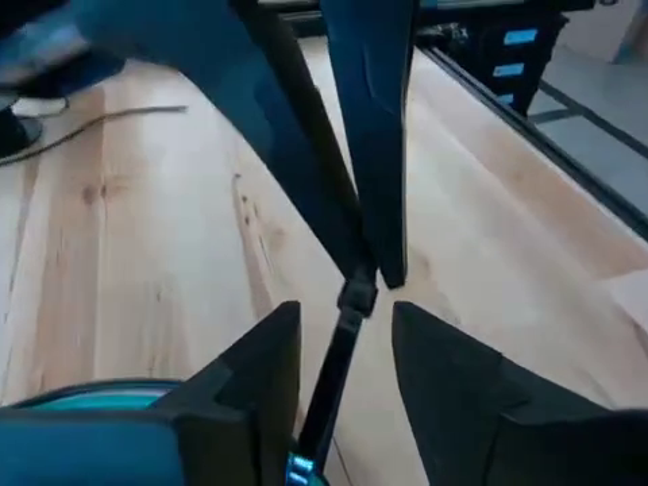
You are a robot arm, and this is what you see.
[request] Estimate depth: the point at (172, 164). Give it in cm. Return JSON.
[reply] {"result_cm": 31}
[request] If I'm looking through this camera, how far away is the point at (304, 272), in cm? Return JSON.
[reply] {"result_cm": 24}
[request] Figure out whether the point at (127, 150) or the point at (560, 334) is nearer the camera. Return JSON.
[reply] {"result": "point at (560, 334)"}
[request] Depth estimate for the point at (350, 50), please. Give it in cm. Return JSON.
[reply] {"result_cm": 8}
